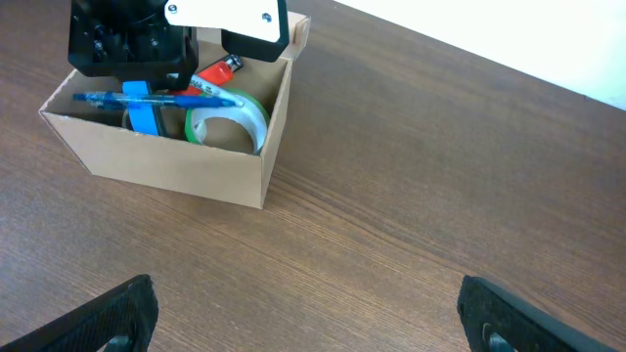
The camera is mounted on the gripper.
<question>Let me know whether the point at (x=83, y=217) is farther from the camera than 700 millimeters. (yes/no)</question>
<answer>no</answer>
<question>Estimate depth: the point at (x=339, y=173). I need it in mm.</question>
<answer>397</answer>
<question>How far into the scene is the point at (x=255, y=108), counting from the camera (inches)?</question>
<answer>13.8</answer>
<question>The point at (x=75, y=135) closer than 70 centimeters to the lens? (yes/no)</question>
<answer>yes</answer>
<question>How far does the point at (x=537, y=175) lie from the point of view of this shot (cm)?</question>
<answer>44.5</answer>
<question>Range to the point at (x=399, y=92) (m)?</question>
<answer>0.491</answer>
